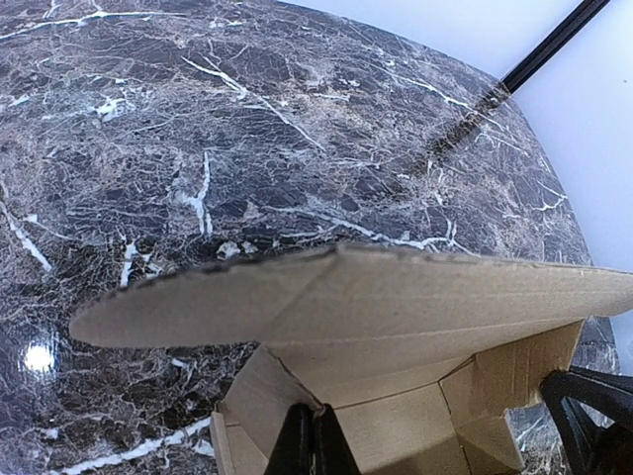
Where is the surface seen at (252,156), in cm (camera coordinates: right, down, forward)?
(-4.5, -6.6, 26.6)

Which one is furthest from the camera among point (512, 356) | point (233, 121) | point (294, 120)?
point (294, 120)

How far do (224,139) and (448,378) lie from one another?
0.831 feet

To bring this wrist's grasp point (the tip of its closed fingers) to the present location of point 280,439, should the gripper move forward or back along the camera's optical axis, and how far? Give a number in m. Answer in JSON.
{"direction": "back", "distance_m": 0.021}

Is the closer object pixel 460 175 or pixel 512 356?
pixel 512 356

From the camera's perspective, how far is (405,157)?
1.113ft

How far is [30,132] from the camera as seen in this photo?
7.77 inches

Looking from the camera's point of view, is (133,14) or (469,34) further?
(469,34)

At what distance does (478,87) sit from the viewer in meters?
0.52

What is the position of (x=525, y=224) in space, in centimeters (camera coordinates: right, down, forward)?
(29.3, -2.0, 39.2)

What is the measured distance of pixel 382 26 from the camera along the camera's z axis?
19.35 inches

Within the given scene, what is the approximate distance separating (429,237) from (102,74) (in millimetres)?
340

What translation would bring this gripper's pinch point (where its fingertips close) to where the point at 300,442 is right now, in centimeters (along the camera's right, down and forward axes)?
(-0.4, -0.6, -2.2)

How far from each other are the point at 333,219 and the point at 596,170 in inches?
24.26

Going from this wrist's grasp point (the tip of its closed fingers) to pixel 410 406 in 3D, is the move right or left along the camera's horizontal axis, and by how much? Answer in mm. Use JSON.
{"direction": "right", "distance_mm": 71}

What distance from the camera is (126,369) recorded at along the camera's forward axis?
170mm

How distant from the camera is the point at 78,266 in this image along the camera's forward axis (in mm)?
181

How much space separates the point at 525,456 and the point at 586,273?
305mm

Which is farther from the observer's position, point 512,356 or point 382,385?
point 382,385

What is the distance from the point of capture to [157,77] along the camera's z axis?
0.867 ft

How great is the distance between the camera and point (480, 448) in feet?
0.66

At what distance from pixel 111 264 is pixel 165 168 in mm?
82

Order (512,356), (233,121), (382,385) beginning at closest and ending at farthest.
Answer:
(512,356)
(382,385)
(233,121)

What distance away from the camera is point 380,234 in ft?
0.93

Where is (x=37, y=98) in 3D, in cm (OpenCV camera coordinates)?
(-23.3, -12.1, 20.9)

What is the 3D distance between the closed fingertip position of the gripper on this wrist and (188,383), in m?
0.12

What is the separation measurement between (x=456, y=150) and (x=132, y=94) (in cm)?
36.7
